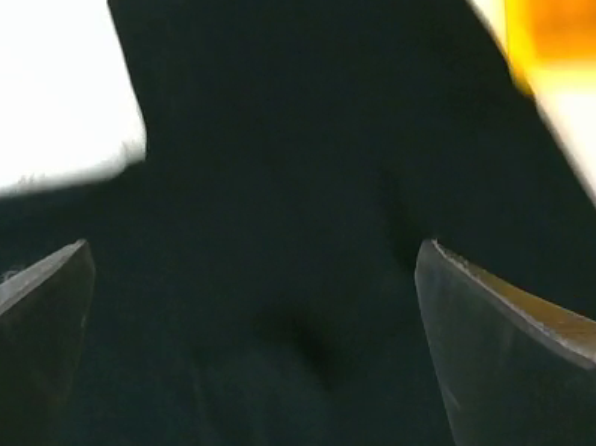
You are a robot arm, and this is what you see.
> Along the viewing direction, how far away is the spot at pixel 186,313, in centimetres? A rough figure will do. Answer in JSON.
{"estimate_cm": 40}
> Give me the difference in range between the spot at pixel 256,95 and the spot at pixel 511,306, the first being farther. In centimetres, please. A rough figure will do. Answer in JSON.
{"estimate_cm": 27}
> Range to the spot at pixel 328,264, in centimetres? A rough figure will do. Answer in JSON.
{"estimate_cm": 37}
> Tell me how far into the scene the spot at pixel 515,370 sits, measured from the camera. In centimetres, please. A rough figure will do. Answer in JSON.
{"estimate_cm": 10}
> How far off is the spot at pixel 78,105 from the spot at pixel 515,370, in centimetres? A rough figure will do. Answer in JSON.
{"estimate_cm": 38}
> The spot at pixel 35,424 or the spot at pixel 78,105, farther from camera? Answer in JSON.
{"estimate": "spot at pixel 78,105"}
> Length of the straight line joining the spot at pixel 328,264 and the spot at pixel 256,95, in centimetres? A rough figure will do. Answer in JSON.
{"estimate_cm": 12}
